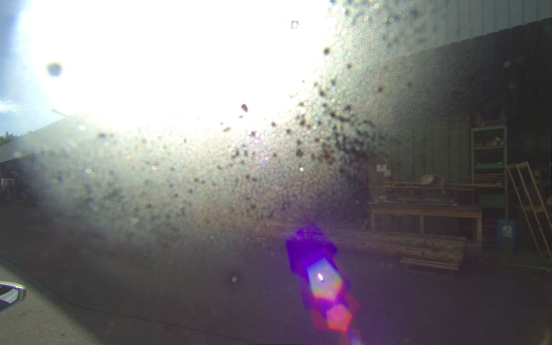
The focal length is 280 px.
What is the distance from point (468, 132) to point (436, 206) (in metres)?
2.14

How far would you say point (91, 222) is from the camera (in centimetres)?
1059

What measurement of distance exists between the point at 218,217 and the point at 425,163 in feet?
25.3

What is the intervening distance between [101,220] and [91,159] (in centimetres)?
714

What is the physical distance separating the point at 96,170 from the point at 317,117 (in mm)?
14204

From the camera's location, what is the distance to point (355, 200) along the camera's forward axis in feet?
30.9

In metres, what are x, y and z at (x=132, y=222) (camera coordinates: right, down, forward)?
(-5.41, 1.62, 10.61)

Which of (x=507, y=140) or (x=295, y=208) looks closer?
(x=507, y=140)

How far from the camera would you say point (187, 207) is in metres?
11.7

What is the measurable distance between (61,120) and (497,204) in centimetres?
2388

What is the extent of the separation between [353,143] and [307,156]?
36.6ft

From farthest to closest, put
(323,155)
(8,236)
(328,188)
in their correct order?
1. (323,155)
2. (328,188)
3. (8,236)

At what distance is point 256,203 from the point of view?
416 inches

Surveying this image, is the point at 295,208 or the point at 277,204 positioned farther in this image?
the point at 277,204

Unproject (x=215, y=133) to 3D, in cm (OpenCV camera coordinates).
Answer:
(-439, -309, 2040)

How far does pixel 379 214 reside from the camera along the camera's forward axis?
651 centimetres

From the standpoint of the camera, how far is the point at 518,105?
40.6ft

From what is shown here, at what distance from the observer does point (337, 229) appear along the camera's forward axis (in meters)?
8.51

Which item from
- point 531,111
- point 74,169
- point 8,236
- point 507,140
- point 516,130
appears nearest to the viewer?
point 507,140

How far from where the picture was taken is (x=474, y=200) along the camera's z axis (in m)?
7.23

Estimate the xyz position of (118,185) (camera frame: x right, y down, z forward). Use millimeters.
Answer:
(-8033, 372, 14409)

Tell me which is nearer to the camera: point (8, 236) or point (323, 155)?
point (8, 236)

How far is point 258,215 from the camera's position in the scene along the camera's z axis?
10.5 metres
